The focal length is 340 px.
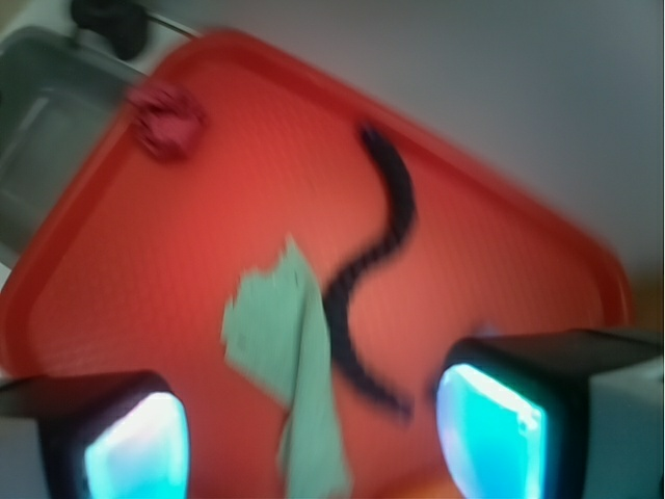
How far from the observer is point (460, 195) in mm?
261

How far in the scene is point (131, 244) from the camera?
23.8 centimetres

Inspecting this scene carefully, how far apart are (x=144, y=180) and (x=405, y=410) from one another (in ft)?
0.809

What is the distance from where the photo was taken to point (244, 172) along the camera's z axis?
0.823ft

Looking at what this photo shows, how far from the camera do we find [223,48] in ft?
0.846

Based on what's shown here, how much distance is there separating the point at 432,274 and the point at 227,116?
19.3 cm

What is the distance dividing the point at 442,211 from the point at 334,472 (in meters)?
0.197

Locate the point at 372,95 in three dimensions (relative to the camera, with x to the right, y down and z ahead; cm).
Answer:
(4.4, -12.3, 26.1)

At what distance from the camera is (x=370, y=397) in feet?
0.764

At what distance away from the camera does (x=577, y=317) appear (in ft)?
0.834

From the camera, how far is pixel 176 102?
22.6 cm

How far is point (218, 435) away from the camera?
0.732 feet

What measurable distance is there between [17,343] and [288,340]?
0.186 m

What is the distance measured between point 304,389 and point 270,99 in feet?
0.699

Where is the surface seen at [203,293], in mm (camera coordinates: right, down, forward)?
(-78, 27, 236)

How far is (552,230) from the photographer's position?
0.258 m

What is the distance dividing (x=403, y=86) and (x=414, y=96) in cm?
1.1

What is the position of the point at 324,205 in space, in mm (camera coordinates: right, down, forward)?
(6, -36, 251)
